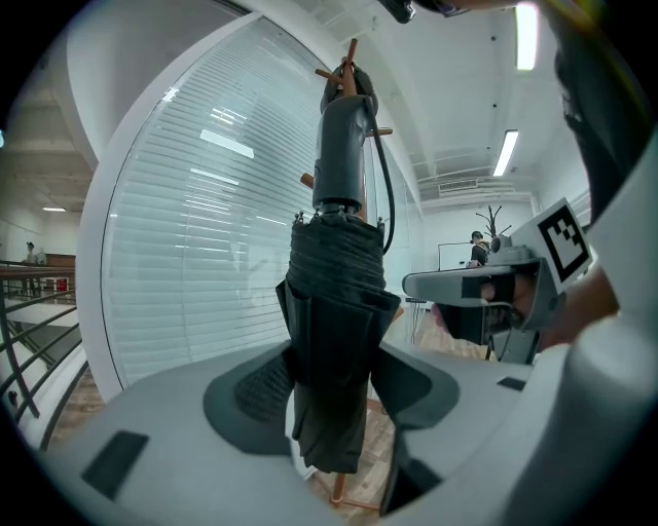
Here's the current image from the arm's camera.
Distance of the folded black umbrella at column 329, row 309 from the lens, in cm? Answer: 7.9 cm, roughly.
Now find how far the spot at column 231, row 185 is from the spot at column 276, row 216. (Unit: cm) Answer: The distance is about 13.6 cm.
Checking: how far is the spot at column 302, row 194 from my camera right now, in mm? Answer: 473 mm or so.
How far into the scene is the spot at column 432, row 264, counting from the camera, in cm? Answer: The spot at column 432, row 264 sits about 326.2 cm away.
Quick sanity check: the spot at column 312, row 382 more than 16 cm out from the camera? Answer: no
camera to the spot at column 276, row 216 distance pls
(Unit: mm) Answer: It's 397 mm away.
